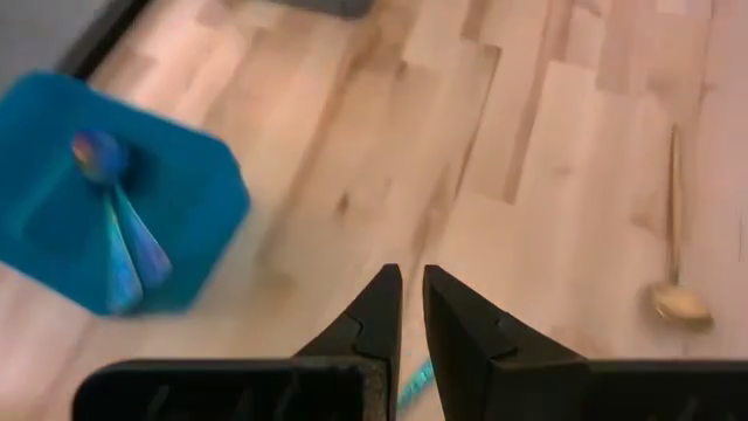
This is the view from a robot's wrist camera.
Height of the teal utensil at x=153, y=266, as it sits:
7 centimeters
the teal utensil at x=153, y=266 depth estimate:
22 centimeters
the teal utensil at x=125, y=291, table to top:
7 centimeters
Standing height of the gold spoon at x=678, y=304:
2 centimeters
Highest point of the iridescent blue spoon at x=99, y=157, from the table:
7 centimeters
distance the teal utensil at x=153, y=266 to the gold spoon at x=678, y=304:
34 centimeters
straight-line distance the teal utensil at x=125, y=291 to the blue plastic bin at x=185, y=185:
12 centimeters
